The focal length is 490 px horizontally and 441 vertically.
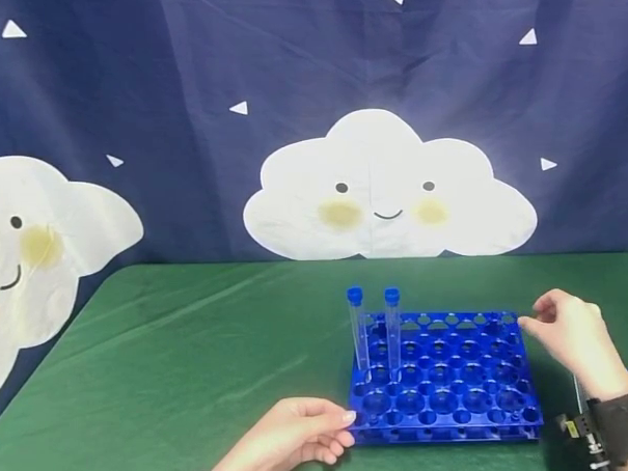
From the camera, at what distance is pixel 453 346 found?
0.583m

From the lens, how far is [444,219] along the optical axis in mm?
748

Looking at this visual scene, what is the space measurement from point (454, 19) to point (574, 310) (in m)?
0.406

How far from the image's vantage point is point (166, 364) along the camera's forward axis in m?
0.691

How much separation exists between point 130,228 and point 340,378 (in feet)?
1.486

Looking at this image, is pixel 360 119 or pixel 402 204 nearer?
pixel 360 119

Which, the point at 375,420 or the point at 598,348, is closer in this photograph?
the point at 598,348

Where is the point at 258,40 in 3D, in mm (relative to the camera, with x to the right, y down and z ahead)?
(-67, -269, 620)

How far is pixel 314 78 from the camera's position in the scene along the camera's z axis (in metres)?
0.643

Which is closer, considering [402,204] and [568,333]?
[568,333]

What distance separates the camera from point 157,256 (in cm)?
88.0

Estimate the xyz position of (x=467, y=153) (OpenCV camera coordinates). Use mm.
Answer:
(221, -133, 677)

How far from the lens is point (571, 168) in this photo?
0.659 metres

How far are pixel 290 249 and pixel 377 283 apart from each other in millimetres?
160

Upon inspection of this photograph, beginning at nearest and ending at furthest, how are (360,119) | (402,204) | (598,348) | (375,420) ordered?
(598,348)
(375,420)
(360,119)
(402,204)

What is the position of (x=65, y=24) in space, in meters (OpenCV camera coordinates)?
(-0.291, -0.282, 0.649)

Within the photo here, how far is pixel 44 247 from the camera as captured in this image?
0.772m

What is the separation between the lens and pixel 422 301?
2.275 feet

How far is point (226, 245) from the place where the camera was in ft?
2.755

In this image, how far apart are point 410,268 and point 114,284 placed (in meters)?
0.461

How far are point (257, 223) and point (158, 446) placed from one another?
0.353 metres

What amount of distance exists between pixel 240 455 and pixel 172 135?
0.463 m

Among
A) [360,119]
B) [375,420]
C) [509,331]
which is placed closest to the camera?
[375,420]
